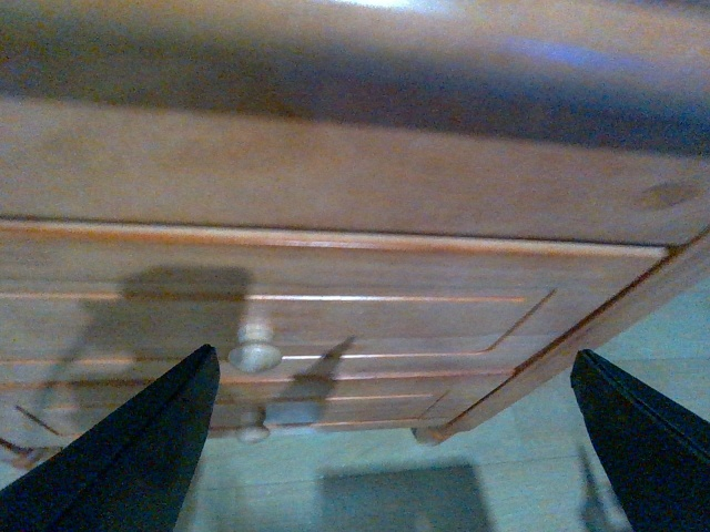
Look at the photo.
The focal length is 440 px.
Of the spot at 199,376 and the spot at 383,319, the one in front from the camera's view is the spot at 199,376.
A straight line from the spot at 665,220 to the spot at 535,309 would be 6.8 cm long.
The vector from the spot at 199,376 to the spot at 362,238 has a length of 7.0 cm.
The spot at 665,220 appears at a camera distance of 14.9 cm.
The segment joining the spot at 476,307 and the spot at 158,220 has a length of 13.2 cm.
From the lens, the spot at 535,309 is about 20.2 cm away.
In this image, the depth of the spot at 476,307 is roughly 19.3 cm.
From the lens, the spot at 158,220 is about 12.6 cm away.
